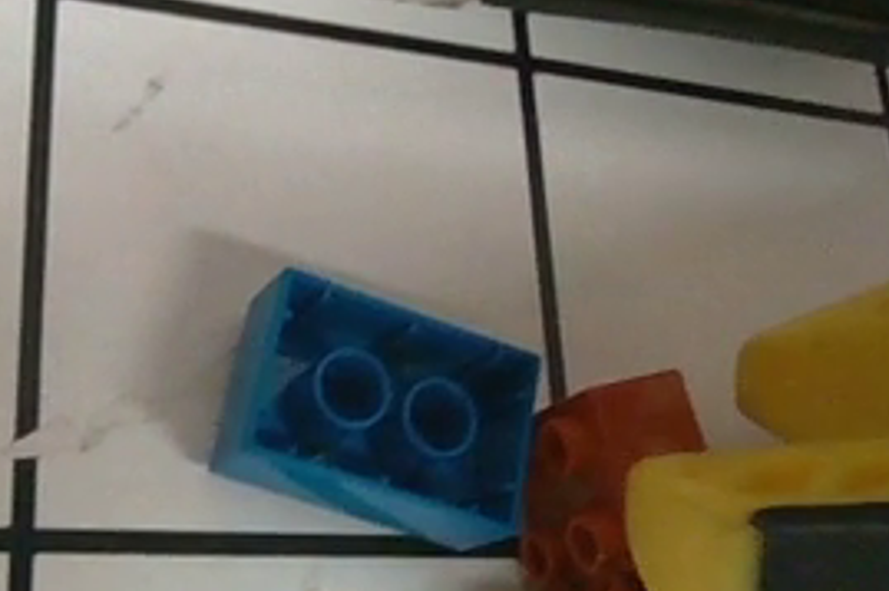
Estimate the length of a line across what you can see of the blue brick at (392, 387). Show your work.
Actual size ≈ 3.4 cm
Edge pixels: (353, 512), (417, 310)
Size in pixels = √((417 - 353)² + (512 - 310)²) = 212 px
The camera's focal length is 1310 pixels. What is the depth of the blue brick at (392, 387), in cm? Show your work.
Depth = focal length · actual size / size in pixels = 1310 · 3.4 / 212 = 21.0 cm
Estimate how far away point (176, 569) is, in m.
0.21
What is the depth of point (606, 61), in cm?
28.4
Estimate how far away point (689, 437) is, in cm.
21.9
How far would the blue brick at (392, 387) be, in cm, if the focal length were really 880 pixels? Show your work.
Depth = focal length · actual size / size in pixels = 880 · 3.4 / 212 = 14.1 cm
